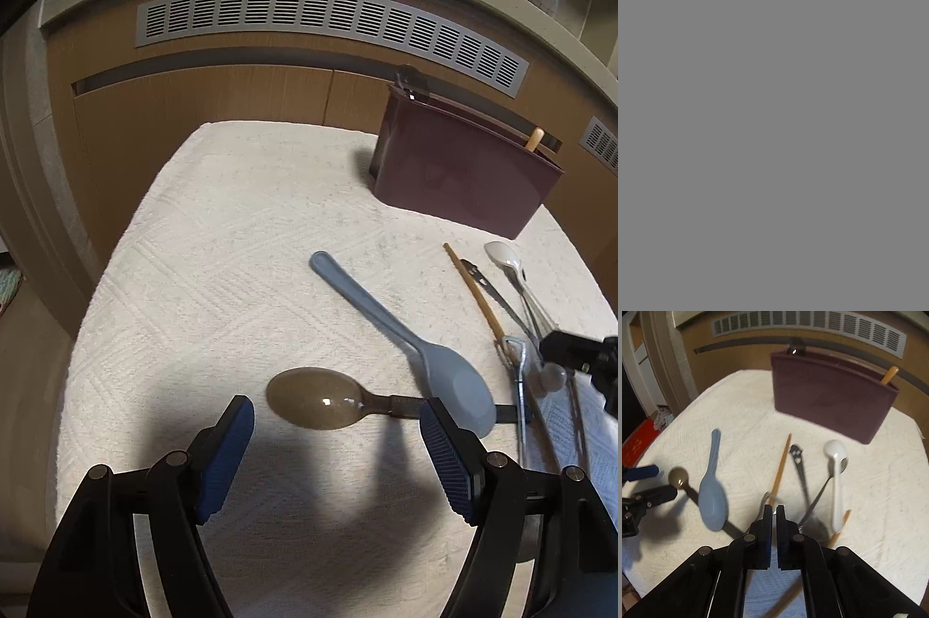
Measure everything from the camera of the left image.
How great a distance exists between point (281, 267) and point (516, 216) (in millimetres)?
251

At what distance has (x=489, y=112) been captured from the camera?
335 millimetres

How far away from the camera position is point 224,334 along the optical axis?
0.157 metres

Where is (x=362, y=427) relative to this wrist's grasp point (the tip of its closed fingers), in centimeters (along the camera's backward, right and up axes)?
(-0.7, 1.5, -1.8)

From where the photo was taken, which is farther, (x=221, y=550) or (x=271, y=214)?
(x=271, y=214)

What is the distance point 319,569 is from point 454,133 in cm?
29.9

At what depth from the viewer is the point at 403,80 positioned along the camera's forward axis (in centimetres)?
20.3

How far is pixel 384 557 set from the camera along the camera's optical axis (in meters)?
0.095

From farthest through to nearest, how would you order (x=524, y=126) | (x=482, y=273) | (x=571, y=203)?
(x=571, y=203) > (x=524, y=126) > (x=482, y=273)

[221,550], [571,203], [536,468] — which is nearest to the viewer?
[221,550]

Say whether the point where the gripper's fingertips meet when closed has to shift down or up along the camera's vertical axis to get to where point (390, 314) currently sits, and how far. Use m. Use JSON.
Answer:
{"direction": "up", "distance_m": 0.037}

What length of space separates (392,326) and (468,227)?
17.2 cm

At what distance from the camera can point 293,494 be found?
112mm

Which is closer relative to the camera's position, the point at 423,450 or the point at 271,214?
the point at 423,450

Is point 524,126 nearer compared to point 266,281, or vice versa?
point 266,281

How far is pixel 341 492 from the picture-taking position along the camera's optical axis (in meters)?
0.114

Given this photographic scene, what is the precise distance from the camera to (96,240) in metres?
0.534

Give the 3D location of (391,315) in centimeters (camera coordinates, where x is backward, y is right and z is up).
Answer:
(-17.6, 5.1, -0.4)

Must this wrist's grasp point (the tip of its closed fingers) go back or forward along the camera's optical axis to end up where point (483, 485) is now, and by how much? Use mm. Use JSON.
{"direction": "back", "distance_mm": 70}

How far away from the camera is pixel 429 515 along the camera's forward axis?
108 millimetres

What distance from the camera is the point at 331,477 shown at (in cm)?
11.9

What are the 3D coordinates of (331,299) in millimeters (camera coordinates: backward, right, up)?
(-180, 14, 6)

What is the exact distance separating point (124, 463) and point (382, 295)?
0.595 ft

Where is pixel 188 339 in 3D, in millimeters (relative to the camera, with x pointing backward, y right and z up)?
(-152, -67, -16)

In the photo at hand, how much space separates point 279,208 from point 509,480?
230 millimetres

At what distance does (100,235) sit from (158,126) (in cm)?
30.7

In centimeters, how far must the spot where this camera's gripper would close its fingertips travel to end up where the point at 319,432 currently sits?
2.0
